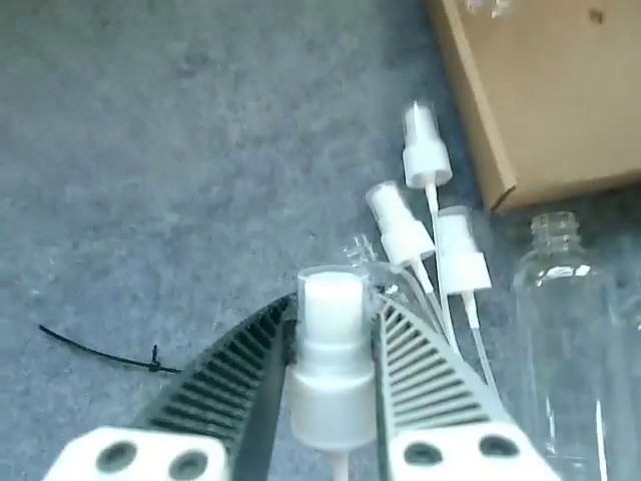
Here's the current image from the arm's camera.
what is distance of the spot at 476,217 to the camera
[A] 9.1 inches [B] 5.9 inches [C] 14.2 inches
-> [A] 9.1 inches
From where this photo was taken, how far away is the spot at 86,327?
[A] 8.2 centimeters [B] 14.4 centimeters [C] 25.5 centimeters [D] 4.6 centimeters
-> [C] 25.5 centimeters
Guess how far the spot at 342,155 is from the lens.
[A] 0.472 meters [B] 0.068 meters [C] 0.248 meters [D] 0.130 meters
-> [C] 0.248 meters
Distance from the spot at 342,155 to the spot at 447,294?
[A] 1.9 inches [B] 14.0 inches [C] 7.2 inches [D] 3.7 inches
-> [D] 3.7 inches
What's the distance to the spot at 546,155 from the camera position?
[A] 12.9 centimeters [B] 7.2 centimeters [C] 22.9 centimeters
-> [C] 22.9 centimeters
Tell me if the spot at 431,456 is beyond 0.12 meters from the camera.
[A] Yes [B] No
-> [B] No
